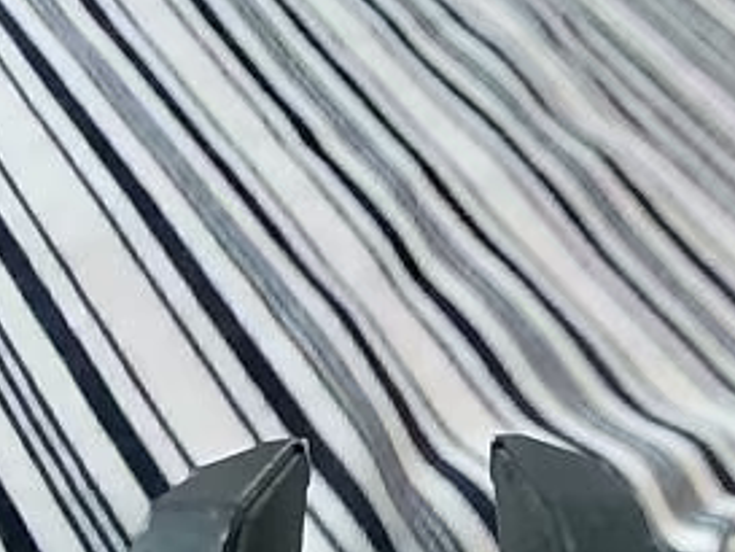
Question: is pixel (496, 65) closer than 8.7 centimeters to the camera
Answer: no

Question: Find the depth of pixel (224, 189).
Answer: around 16.3 centimeters

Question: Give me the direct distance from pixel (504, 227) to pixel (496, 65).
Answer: around 5.5 centimeters

